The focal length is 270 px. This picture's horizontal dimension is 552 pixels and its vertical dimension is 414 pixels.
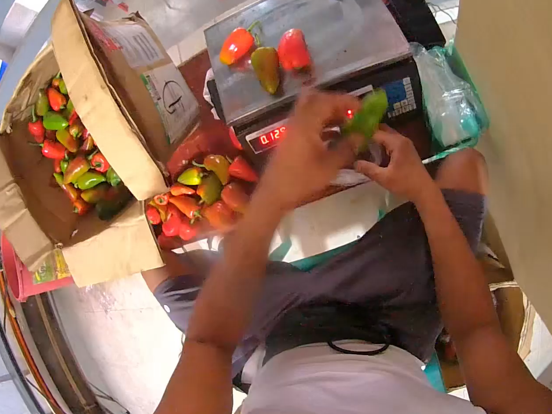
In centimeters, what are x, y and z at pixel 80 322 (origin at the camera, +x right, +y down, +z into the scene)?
(-157.5, 100.3, 164.2)

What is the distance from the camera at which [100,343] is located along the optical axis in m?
1.548

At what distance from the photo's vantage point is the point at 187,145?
61.7 cm

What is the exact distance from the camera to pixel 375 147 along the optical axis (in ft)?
1.329

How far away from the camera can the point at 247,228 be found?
0.987 ft

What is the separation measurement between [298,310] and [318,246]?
0.565 m

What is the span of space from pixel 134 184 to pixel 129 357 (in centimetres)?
169.6

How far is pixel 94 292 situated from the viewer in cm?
148.3

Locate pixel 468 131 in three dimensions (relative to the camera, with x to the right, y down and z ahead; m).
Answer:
(0.361, -0.130, 0.397)

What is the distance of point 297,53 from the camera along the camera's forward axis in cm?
37.0

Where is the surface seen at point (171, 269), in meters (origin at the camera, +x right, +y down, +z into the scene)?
(-0.225, 0.139, 0.547)

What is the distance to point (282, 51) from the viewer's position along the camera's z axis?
1.216 feet

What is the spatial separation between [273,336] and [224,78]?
18.39 inches

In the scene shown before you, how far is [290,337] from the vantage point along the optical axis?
0.416 metres

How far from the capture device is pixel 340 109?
0.280 m
